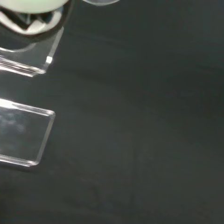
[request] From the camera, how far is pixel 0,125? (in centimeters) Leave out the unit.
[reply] 43.1
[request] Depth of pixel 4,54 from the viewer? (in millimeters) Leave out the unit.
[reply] 514
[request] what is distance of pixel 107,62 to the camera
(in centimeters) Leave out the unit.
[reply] 55.8
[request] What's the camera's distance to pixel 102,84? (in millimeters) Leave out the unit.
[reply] 520
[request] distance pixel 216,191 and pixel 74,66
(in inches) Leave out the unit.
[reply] 12.7
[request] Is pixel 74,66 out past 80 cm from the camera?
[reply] No
